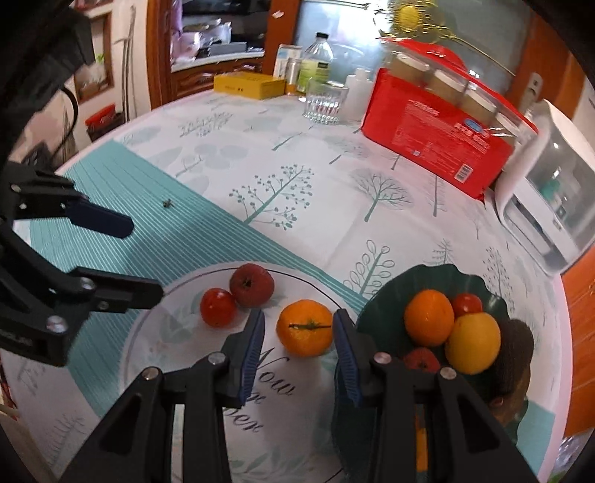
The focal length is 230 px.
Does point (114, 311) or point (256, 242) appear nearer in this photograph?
point (114, 311)

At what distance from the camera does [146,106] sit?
0.92m

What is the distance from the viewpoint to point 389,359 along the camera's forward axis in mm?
75

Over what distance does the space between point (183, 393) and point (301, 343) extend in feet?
0.28

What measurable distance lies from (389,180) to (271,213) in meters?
0.19

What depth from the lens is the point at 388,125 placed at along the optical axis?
0.34 meters

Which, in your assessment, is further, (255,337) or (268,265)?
(268,265)

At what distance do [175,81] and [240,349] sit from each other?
1.47 m

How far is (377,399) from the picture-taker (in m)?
0.07

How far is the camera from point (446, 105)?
249 millimetres

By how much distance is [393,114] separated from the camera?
0.32m

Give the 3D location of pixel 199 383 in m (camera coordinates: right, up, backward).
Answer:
(-0.033, -0.043, -0.062)

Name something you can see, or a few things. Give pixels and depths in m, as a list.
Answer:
- orange tangerine (306,328): 0.135 m
- smaller red tomato-like fruit (218,307): 0.146 m
- dark green wavy-rimmed dish (479,282): 0.188 m
- dark red apple-like fruit (252,285): 0.155 m
- round white printed plate (156,357): 0.134 m

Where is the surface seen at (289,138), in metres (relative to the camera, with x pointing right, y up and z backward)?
(-0.015, 0.192, -0.335)

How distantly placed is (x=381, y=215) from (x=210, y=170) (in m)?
0.22

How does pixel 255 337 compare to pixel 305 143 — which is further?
pixel 305 143

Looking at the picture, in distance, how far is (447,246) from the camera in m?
0.25

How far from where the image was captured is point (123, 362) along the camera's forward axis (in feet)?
0.40
